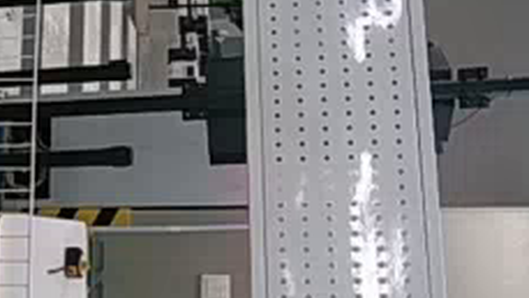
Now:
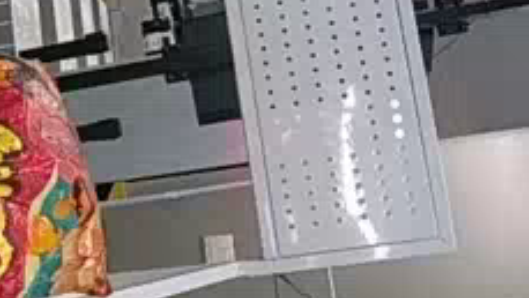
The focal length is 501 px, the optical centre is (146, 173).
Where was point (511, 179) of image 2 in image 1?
[519, 258]
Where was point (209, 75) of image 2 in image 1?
[225, 117]
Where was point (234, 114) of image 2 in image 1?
[244, 159]
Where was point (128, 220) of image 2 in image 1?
[128, 248]
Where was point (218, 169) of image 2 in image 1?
[224, 209]
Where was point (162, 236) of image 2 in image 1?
[160, 269]
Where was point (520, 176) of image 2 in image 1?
out of view
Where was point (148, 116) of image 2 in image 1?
[161, 149]
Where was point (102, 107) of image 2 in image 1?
[118, 134]
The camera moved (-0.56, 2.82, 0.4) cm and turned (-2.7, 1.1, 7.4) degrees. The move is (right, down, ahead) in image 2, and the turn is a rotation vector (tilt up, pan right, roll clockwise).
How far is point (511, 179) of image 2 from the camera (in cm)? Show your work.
Match in image 1: (519, 258)
Lens distortion: small
With the camera's turn undone = (519, 258) rotated by (2.7, -1.1, -7.4) degrees = (509, 186)
Shift in y = 186 - 179 = 7 px, too small to triangulate
Depth by eye ~ 184.9 cm
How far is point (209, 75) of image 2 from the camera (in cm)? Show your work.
Match in image 1: (225, 117)
Lens distortion: small
With the camera's turn undone = (225, 117) rotated by (2.7, -1.1, -7.4) degrees = (206, 84)
Shift in y = 84 - 75 = 9 px, too small to triangulate
Depth by eye ~ 151.0 cm
